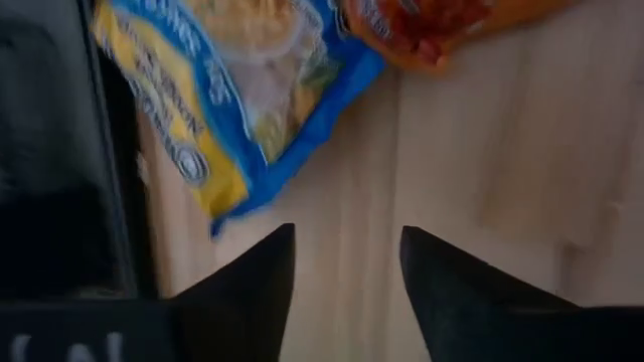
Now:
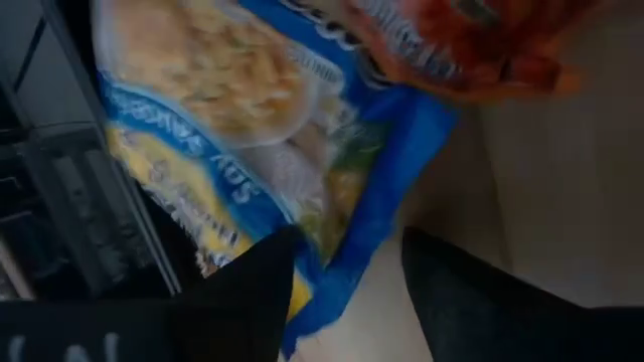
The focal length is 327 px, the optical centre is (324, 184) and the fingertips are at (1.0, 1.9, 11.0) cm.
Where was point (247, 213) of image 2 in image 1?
[217, 113]
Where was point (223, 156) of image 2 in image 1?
[214, 62]
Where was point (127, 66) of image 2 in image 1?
out of view
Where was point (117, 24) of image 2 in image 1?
out of view
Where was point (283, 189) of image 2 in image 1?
[251, 100]
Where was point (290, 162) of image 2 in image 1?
[264, 80]
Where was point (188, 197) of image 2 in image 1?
[170, 89]
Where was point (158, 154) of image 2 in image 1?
[152, 46]
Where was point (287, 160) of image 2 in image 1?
[262, 78]
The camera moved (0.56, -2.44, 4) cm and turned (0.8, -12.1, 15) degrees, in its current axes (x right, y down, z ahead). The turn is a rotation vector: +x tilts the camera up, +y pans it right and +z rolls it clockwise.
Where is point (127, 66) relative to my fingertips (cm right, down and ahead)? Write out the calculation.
In image 1: out of view, so can't triangulate
Depth by eye ≈ 10.9 cm
Right of the camera = (x - centre x) * depth / focal length = (127 - 324) * 10.9 / 327 = -6.6 cm
Down from the camera = (y - centre y) * depth / focal length = (66 - 184) * 10.9 / 327 = -3.9 cm
From the fingertips = (right, down, depth) - fingertips = (-6.6, -3.9, 10.9) - (1.0, 1.9, 11.0) = (-7.6, -5.8, -0.1) cm
Would the fingertips close on that exact spot? no
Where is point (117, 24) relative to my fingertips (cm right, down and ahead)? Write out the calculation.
In image 1: out of view, so can't triangulate
Depth by eye ≈ 10.6 cm
Right of the camera = (x - centre x) * depth / focal length = (117 - 324) * 10.6 / 327 = -6.7 cm
Down from the camera = (y - centre y) * depth / focal length = (24 - 184) * 10.6 / 327 = -5.2 cm
From the fingertips = (right, down, depth) - fingertips = (-6.7, -5.2, 10.6) - (1.0, 1.9, 11.0) = (-7.7, -7.1, -0.4) cm
Would the fingertips close on that exact spot? no
